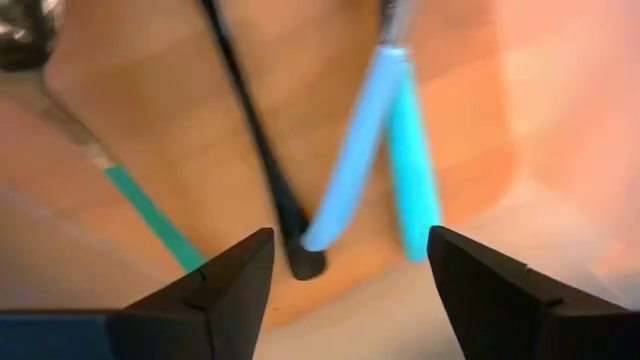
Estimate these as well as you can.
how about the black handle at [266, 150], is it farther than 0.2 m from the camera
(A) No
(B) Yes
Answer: (A)
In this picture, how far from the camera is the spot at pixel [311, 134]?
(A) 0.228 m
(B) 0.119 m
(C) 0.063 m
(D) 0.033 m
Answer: (B)
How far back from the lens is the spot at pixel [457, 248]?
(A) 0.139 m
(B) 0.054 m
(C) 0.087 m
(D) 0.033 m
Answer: (C)
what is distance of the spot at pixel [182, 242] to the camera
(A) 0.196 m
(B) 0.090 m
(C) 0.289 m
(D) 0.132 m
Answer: (D)
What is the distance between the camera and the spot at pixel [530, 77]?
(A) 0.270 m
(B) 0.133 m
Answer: (B)
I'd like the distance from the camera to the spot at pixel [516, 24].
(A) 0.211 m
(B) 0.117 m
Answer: (B)
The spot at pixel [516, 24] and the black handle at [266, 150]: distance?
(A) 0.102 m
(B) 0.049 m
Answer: (A)
